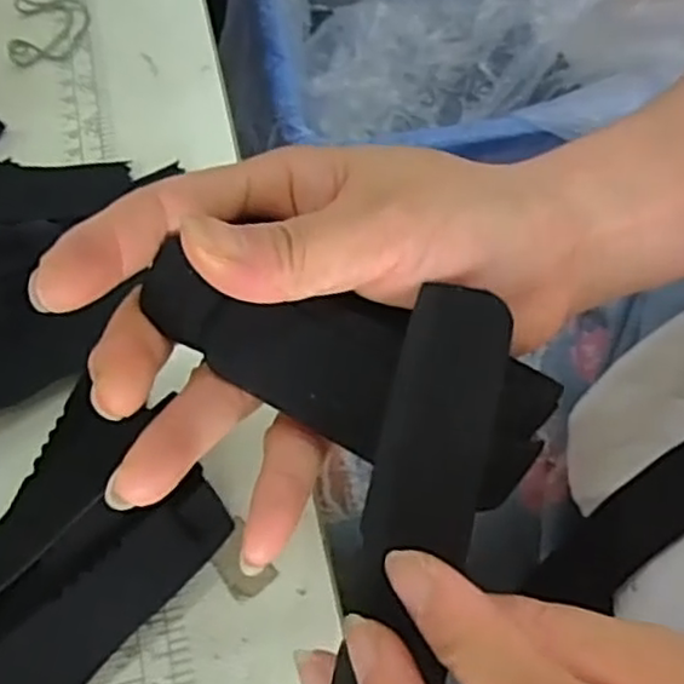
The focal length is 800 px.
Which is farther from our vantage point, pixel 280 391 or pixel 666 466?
pixel 666 466

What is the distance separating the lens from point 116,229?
19.3cm

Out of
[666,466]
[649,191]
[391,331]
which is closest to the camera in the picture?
[391,331]

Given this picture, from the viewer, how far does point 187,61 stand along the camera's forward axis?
349 mm

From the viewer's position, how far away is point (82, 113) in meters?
0.34

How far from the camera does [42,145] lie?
1.091 feet

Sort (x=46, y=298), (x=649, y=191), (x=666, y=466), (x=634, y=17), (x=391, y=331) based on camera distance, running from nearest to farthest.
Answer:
(x=46, y=298) < (x=391, y=331) < (x=649, y=191) < (x=666, y=466) < (x=634, y=17)

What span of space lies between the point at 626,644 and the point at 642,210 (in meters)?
0.13

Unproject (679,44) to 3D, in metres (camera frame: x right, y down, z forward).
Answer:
(0.233, -0.206, 0.537)

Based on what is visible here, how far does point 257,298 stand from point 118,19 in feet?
0.76

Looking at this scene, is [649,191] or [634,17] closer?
[649,191]

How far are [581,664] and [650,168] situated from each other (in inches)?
5.83

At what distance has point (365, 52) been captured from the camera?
1.923 feet

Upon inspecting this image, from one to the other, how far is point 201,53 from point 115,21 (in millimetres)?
48

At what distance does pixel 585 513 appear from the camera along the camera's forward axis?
37.9 centimetres

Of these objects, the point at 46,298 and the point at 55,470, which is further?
the point at 55,470

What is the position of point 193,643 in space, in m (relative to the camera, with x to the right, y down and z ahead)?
(-0.046, 0.093, 0.257)

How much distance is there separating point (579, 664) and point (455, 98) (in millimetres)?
509

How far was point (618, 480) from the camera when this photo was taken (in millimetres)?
366

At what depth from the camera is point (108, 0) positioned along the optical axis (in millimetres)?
365

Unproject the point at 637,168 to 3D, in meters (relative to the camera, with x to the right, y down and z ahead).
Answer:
(0.093, -0.055, 0.247)

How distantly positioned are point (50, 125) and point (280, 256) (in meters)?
0.20

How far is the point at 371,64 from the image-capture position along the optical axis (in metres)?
0.59
